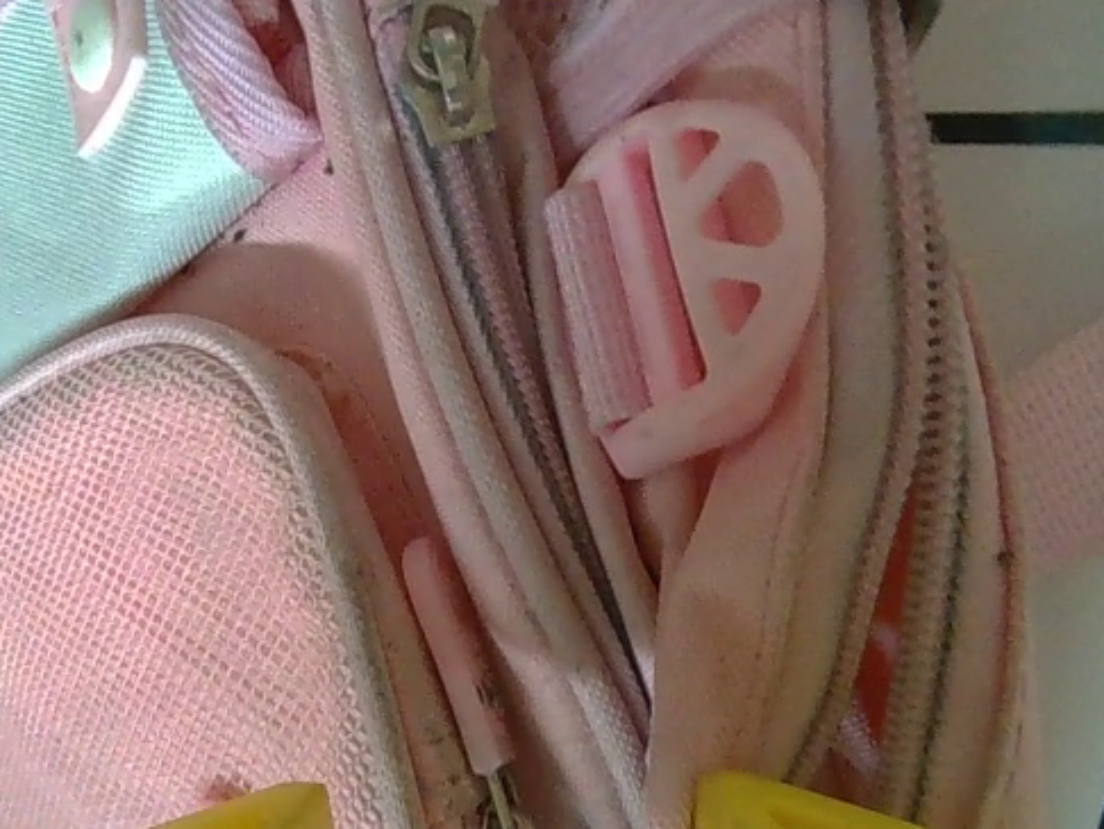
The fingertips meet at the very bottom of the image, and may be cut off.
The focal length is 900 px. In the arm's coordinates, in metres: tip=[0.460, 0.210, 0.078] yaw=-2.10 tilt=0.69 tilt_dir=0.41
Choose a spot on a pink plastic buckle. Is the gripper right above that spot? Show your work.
Pink plastic buckle: at (693, 280)
Where the gripper would land: (572, 779)
Offset right in the picture: about 0.015 m
Offset up in the picture: about 0.055 m
Picture right, in the arm's axes = (cos(yaw), sin(yaw)) = (cos(-2.10), sin(-2.10)) = (-0.505, -0.863)
Picture up, in the arm's axes = (-sin(yaw), cos(yaw)) = (0.863, -0.505)
Move = offset right * picture right + offset up * picture up = 0.015 * (-0.505, -0.863) + 0.055 * (0.863, -0.505) = (0.040, -0.041) m
Goal = tip + move = (0.460, 0.210) + (0.040, -0.041) = (0.500, 0.169) m
Length of the move = sqrt(0.040^2 + (-0.041)^2) = 0.057 m
Lined up (within 0.02 m)? 0.057 >= 0.02, so no
